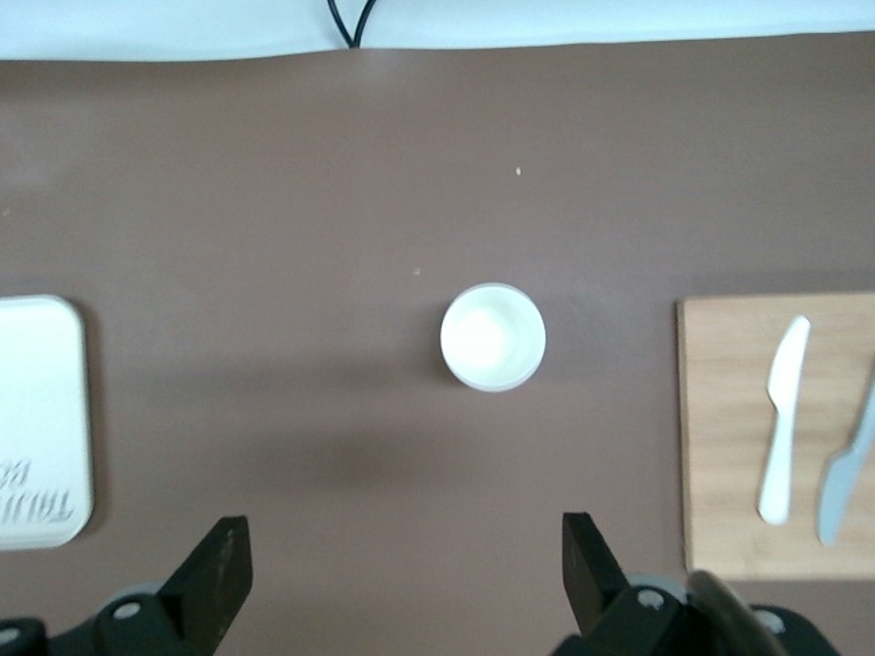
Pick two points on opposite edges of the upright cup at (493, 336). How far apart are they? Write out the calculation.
True span ≈ 8.5 cm
Opposite edges: (493, 283), (493, 391)
Apparent span = 391 - 283 = 108 px
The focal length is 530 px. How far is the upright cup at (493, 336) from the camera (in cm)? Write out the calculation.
Depth = focal length · true span / apparent span = 530 · 8.5 / 108 = 41.7 cm
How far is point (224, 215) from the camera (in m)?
0.478
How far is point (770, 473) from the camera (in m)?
0.442
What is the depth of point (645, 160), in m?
0.467
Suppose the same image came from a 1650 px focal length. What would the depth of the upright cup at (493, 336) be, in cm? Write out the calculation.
Depth = focal length · true span / apparent span = 1650 · 8.5 / 108 = 129.9 cm
